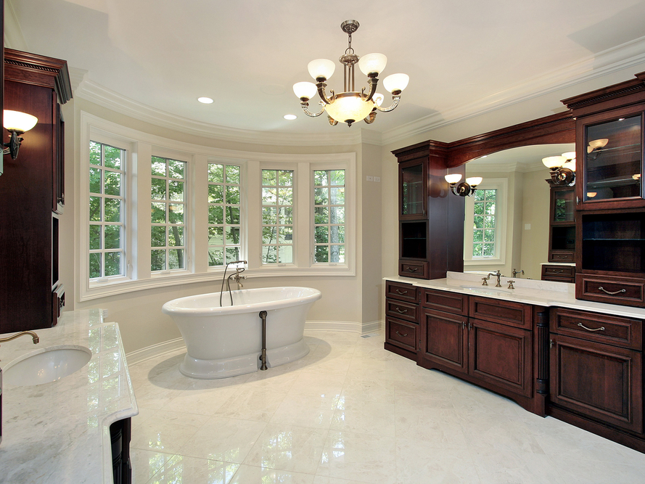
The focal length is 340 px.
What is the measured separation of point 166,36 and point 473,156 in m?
2.87

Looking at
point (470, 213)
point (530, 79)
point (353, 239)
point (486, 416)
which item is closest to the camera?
point (486, 416)

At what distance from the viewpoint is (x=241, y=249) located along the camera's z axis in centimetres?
455

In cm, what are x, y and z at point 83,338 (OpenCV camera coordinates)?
(-127, 51, 183)

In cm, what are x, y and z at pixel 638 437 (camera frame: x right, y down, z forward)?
(192, 119, 200)

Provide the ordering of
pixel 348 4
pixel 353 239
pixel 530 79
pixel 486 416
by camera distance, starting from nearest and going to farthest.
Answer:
pixel 348 4 → pixel 486 416 → pixel 530 79 → pixel 353 239

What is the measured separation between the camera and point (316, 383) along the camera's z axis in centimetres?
299

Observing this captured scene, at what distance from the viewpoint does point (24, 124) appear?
1.77 m

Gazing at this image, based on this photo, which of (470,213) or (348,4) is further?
(470,213)

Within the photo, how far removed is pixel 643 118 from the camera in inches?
82.4

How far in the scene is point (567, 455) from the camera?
1.99 metres

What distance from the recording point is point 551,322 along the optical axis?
239 cm

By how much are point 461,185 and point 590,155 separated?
48.6 inches

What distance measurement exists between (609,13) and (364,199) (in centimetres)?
283

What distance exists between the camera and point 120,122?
11.3 ft

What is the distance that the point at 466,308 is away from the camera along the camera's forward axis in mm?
2912

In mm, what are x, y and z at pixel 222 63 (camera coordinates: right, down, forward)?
(-789, -1410, 2685)

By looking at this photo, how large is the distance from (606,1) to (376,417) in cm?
300

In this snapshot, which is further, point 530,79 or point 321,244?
point 321,244

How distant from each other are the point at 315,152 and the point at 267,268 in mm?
1726

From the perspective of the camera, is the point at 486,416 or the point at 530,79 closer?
the point at 486,416

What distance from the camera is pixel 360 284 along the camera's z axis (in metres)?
4.47

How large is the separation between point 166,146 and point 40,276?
7.62 ft
